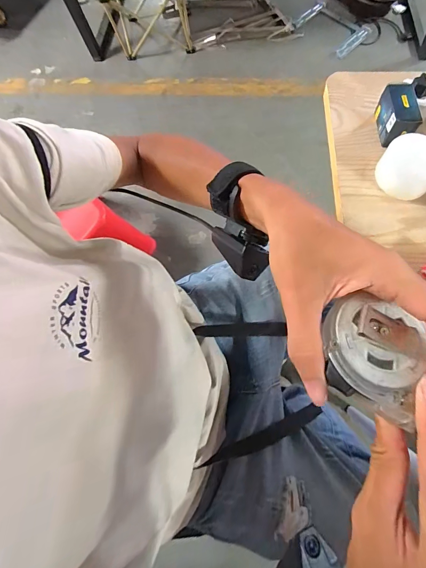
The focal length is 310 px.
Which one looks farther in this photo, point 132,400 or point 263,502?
point 263,502

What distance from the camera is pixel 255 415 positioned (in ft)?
1.821

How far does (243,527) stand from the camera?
0.554m

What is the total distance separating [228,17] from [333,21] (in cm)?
57.1

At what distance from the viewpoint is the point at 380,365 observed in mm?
176

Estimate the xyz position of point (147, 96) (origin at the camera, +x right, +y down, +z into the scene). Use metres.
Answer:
(-0.302, -0.908, 1.411)

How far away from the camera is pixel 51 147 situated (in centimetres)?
27.0

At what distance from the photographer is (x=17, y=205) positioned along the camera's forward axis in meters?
0.259

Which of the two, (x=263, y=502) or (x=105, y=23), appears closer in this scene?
(x=263, y=502)

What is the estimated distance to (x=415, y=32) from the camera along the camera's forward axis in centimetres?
115.3

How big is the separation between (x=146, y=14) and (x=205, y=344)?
69.87 inches

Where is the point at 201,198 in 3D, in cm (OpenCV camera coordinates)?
(-0.8, -9.1, 31.3)

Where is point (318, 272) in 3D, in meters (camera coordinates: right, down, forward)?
(0.067, -0.010, 0.190)

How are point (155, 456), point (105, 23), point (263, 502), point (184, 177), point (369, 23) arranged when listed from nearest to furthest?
point (184, 177) → point (155, 456) → point (263, 502) → point (369, 23) → point (105, 23)

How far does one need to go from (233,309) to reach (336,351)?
1.330ft

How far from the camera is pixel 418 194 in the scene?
1.198ft

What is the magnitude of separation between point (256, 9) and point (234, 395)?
1838 mm

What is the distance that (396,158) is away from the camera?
351mm

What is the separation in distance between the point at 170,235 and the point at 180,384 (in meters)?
0.874

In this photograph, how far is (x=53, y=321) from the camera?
10.38 inches

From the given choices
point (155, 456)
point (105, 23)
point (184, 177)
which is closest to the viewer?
point (184, 177)

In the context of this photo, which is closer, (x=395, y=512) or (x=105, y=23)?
(x=395, y=512)

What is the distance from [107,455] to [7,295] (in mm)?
148
